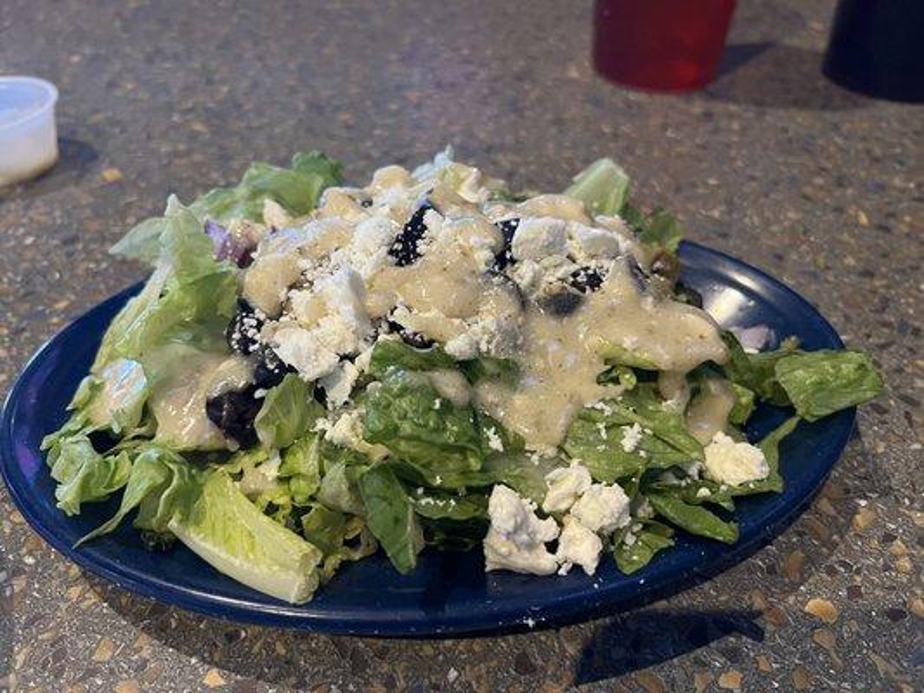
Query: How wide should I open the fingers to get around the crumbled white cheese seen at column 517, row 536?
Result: 2.0 cm
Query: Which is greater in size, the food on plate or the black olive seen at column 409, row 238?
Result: The food on plate
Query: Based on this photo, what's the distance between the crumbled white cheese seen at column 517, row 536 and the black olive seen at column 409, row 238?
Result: 10.2 cm
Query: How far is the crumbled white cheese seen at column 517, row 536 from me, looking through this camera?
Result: 38.9 cm
